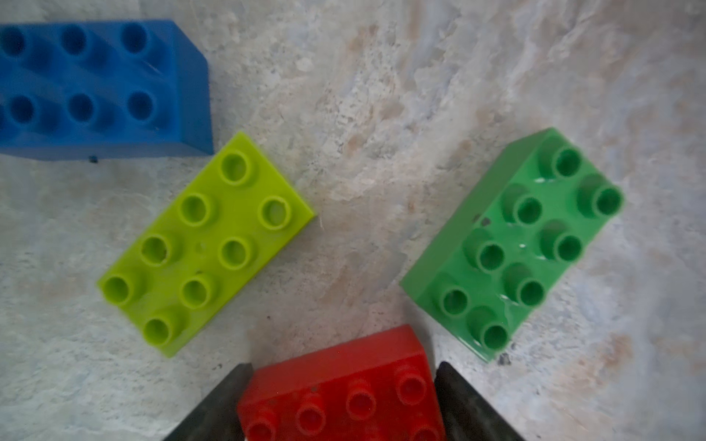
Input: How far would my fingertips travel in a straight line to get to the red brick at pixel (344, 386)?
1) 2 centimetres
2) 1 centimetre
Output: 1
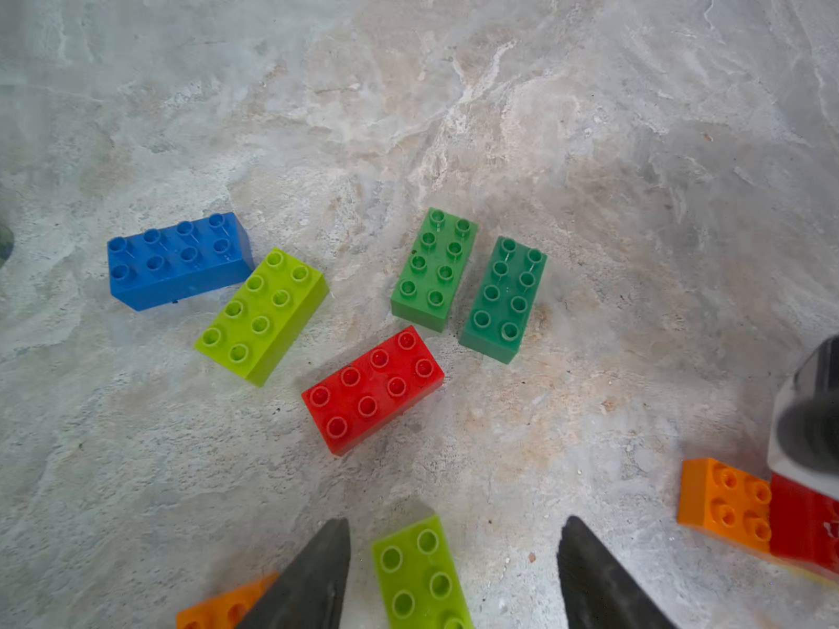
Input: How far would my fingertips travel in a straight line to get to the lime lego brick at pixel (421, 577)?
1) 3 centimetres
2) 27 centimetres
3) 13 centimetres
4) 7 centimetres
Output: 4
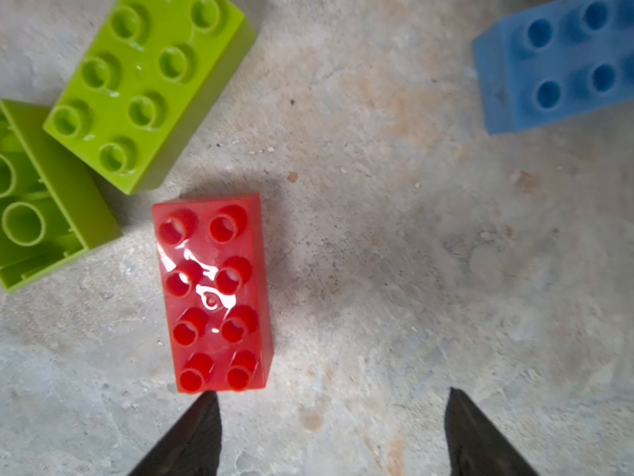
Input: How far would my fingertips travel in a straight line to get to the blue brick at pixel (603, 41)?
1) 7 centimetres
2) 3 centimetres
3) 13 centimetres
Output: 3
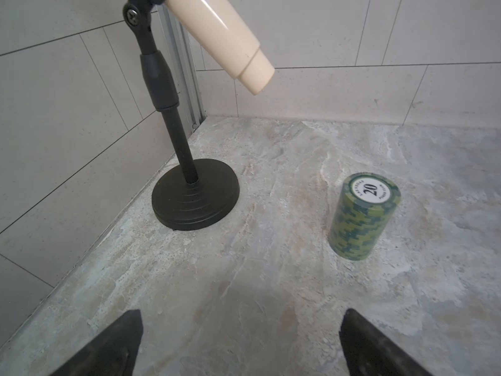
Input: How far would my fingertips travel in a straight line to get to the black microphone stand at pixel (195, 195)?
1) 9 centimetres
2) 5 centimetres
3) 18 centimetres
Output: 3
